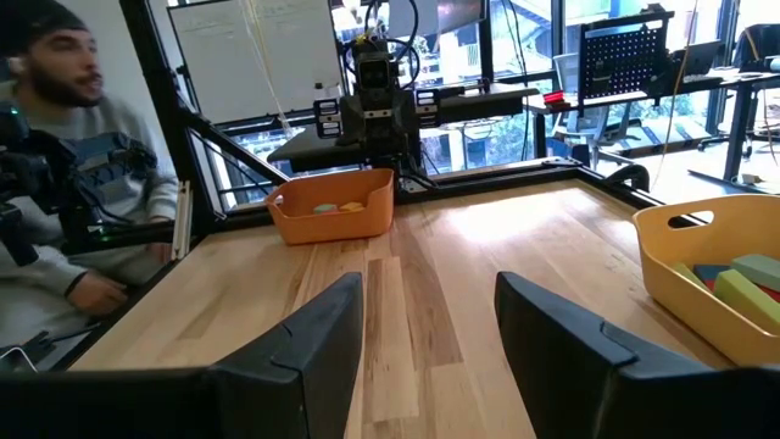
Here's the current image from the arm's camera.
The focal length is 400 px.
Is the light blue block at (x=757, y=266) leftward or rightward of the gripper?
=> The light blue block at (x=757, y=266)? right.
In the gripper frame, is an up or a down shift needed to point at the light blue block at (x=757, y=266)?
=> The gripper should go down.
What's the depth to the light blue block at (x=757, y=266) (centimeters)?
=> The depth is 33.8 centimeters.
